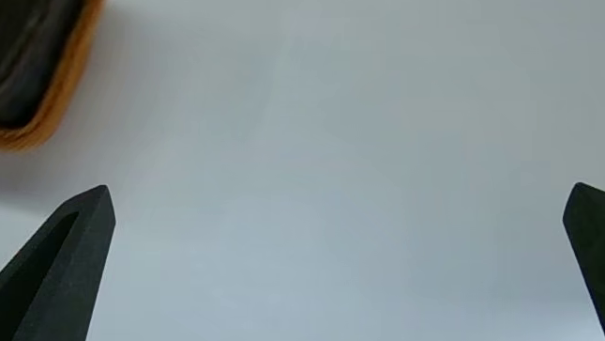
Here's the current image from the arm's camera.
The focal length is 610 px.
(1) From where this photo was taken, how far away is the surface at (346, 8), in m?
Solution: I'd say 0.689 metres.
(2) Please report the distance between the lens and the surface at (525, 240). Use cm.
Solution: Maybe 64.2 centimetres.
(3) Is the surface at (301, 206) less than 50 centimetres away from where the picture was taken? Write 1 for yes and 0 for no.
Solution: 0
